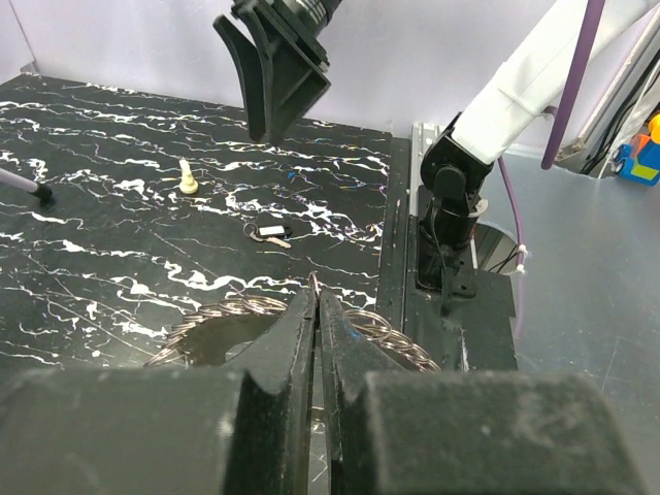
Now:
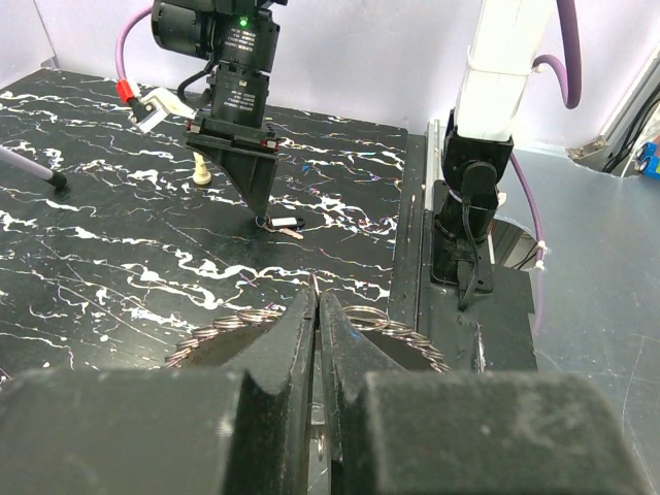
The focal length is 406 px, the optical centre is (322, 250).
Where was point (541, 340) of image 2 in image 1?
[522, 343]
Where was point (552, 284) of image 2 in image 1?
[531, 287]
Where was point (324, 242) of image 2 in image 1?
[311, 251]
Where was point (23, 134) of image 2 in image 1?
[5, 144]
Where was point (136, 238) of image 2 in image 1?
[125, 250]
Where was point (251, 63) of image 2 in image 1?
moved
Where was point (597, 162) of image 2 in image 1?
[576, 164]
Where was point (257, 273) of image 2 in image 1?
[246, 284]
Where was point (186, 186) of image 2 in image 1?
[173, 195]
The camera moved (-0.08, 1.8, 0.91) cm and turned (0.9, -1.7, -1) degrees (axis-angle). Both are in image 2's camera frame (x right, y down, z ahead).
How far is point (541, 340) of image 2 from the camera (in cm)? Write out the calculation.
In image 1: (522, 343)
Lens distortion: small
Corrected for the turn = (522, 343) rotated by (-0.9, 1.7, 1) degrees = (536, 355)
Parallax in y = 355 − 340 = 15 px
Pixels from centre = 355 − 250 = 105 px
Depth = (focal length × move down − pixels from centre × move ahead) / parallax = (406 × 1.8 − 105 × 0.91) / 15 = (730.8 − 95.55) / 15 = 635.25 / 15 = 42.4 cm
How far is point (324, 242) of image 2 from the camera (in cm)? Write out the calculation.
In image 1: (311, 251)
Lens distortion: small
Corrected for the turn = (311, 251) rotated by (-0.9, 1.7, 1) degrees = (323, 257)
Parallax in y = 257 − 242 = 15 px
Pixels from centre = 257 − 250 = 7 px
Depth = (focal length × move down − pixels from centre × move ahead) / parallax = (406 × 1.8 − 7 × 0.91) / 15 = (730.8 − 6.37) / 15 = 724.43 / 15 = 48.3 cm
